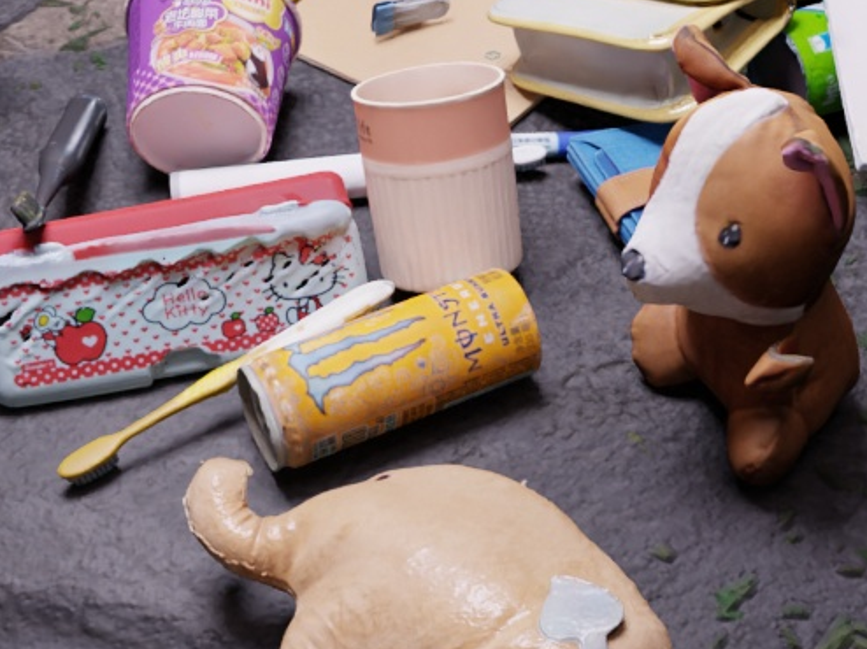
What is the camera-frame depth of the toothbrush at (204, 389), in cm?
81.2
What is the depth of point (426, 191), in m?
0.839
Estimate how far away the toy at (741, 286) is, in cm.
75.8
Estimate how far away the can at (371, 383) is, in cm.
80.4
